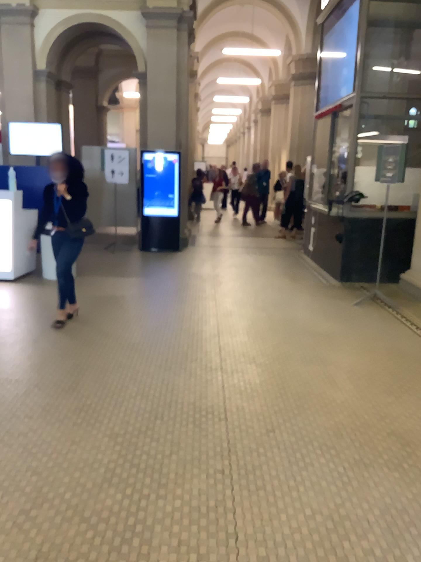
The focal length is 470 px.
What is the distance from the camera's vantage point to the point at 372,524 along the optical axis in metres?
2.06

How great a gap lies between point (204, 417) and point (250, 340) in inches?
55.2

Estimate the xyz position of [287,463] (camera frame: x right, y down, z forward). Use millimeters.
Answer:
(406, 984, 2471)

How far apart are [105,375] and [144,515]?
1497mm

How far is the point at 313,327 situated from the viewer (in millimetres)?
4574

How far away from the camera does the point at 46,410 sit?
9.59 ft

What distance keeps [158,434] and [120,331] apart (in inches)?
70.4

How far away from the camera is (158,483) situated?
2287 mm

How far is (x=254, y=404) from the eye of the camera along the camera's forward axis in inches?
122

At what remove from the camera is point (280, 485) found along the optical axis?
7.54ft

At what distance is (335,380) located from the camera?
3.47m

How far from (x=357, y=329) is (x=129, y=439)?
270 centimetres

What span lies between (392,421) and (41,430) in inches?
82.5

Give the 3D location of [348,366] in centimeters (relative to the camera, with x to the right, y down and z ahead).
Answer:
(109, 72, 370)

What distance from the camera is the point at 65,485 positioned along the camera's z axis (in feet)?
7.38

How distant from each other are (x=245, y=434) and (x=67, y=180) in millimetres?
2886

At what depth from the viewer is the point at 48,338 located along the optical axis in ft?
13.5

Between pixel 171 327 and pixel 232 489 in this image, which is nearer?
pixel 232 489

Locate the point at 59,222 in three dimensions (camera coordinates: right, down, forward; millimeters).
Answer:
(-1429, -504, 4488)
